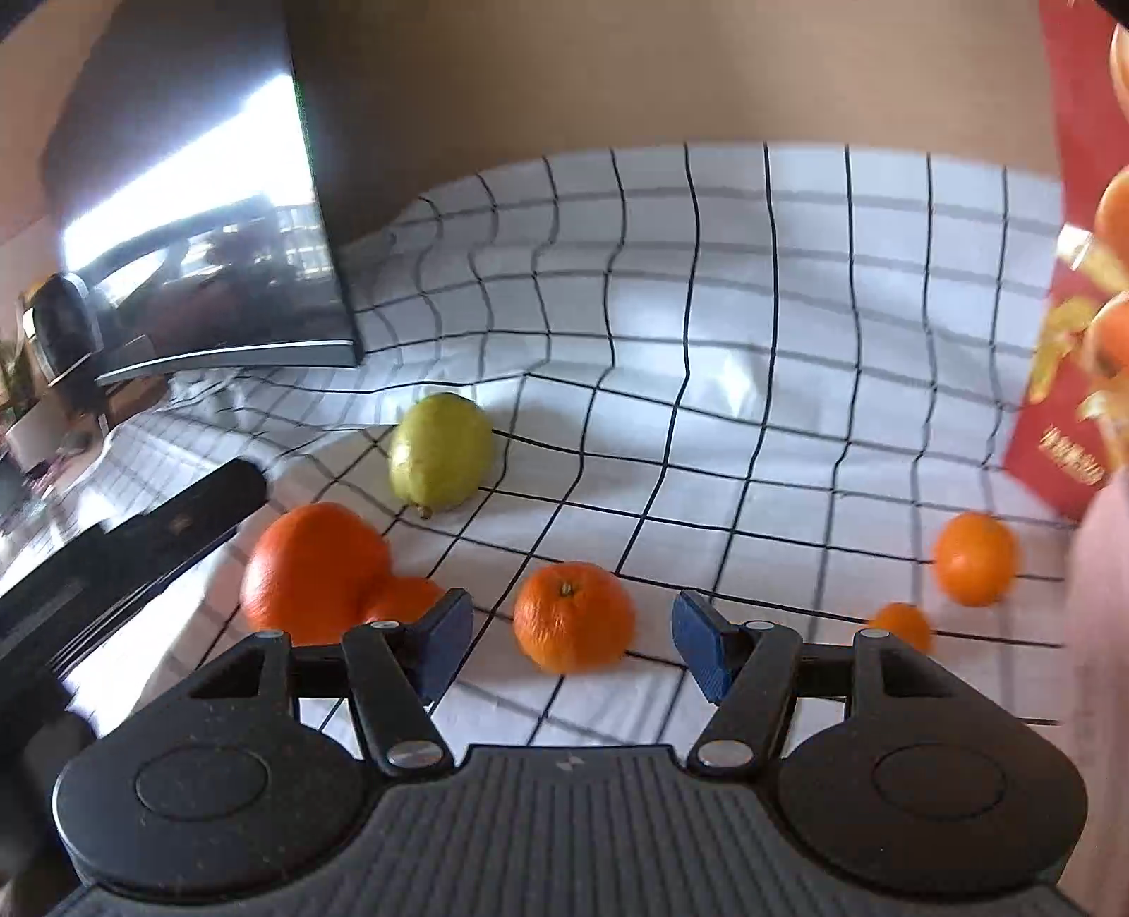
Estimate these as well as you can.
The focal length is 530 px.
Would shifting the big orange located at (974, 549) to the left, in the camera's view, reduce its clearance from the green fruit located at (441, 453)? -> yes
Does a tool sliding straight from the big orange located at (974, 549) to the green fruit located at (441, 453) move toward the image's right edge? -> no
If the camera faces along -z, as in OpenGL, which would have the smaller z coordinate, the large orange located at (574, 616) or the green fruit located at (441, 453)? -> the green fruit
Assuming identical actual sizes, which would cover fewer pixels: the green fruit located at (441, 453) or the large orange located at (574, 616)? -> the green fruit
